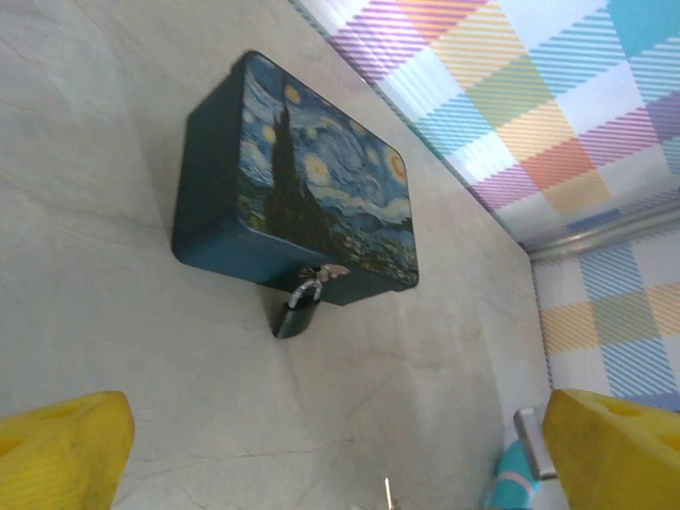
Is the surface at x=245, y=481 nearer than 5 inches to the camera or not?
No
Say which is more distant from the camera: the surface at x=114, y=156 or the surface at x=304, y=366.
surface at x=304, y=366
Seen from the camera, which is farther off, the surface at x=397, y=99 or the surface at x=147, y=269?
surface at x=397, y=99
